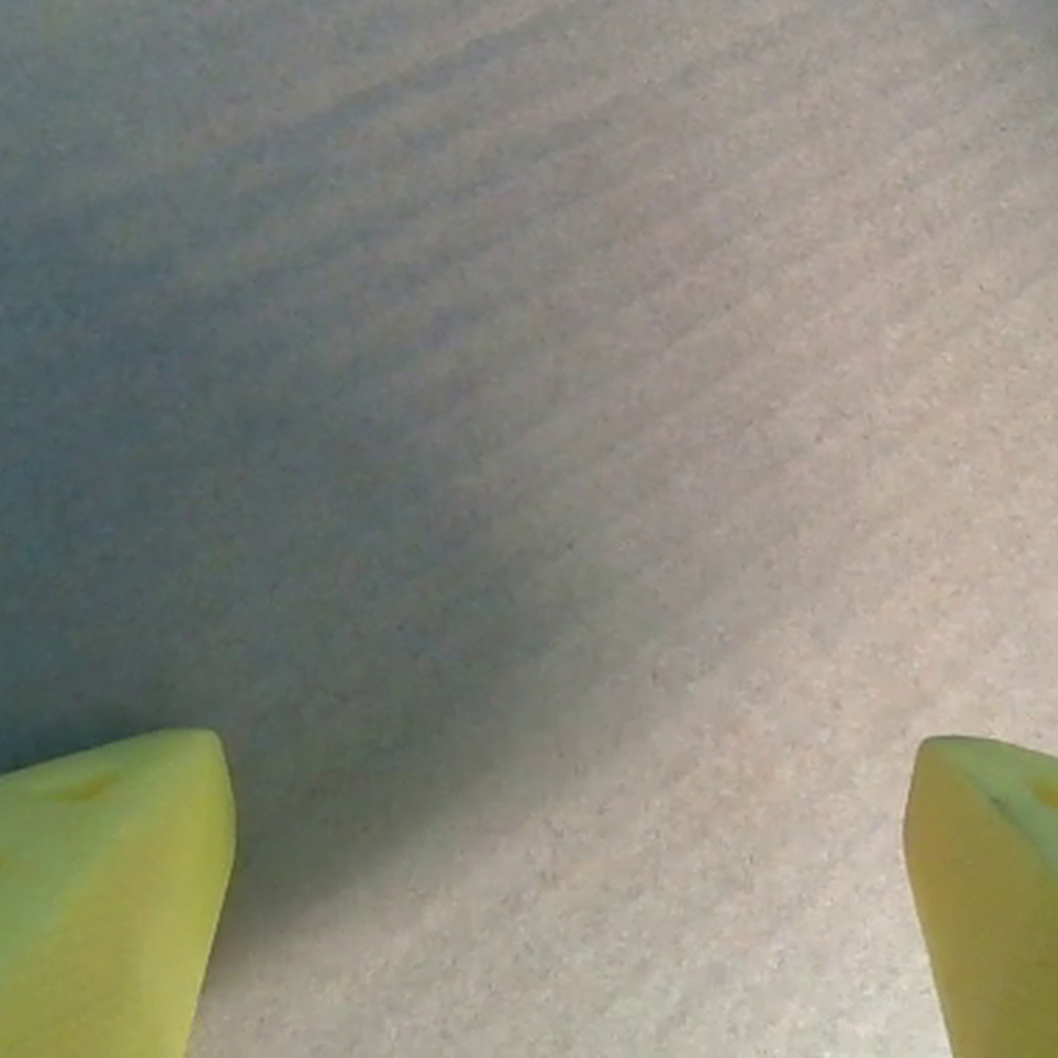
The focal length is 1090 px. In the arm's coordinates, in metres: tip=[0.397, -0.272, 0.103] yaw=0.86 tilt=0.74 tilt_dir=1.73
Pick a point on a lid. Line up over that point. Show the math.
Lid: pixel (553, 342)
Spot straight below the gripper: (460, 735)
Offset right in the picture ~ 0.013 m
Offset up in the picture ~ 0.042 m
Picture right, in the arm's axes = (cos(yaw), sin(yaw)) = (cos(0.86), sin(0.86)) = (0.652, 0.758)
Picture up, in the arm's axes = (-sin(yaw), cos(yaw)) = (-0.758, 0.652)
Move = offset right * picture right + offset up * picture up = 0.013 * (0.652, 0.758) + 0.042 * (-0.758, 0.652) = (-0.023, 0.037) m
New position = tip + move = (0.397, -0.272) + (-0.023, 0.037) = (0.374, -0.235) m
Distance to move = sqrt((-0.023)**2 + 0.037**2) = 0.044 m
Lined up before the move (within 0.02 m)? 0.044 >= 0.02, so no
